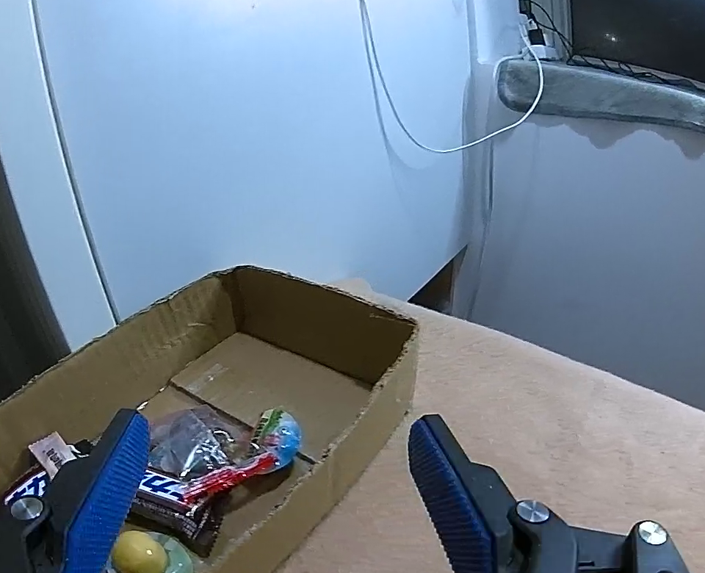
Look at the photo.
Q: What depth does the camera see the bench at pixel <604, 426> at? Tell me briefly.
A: The depth of the bench at pixel <604, 426> is 26.3 centimeters.
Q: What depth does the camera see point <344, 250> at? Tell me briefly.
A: The depth of point <344, 250> is 49.0 centimeters.
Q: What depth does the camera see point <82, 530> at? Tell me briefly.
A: The depth of point <82, 530> is 6.4 centimeters.
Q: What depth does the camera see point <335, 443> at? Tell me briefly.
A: The depth of point <335, 443> is 19.0 centimeters.
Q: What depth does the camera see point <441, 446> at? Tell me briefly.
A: The depth of point <441, 446> is 10.0 centimeters.
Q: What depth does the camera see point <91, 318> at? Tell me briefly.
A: The depth of point <91, 318> is 25.4 centimeters.
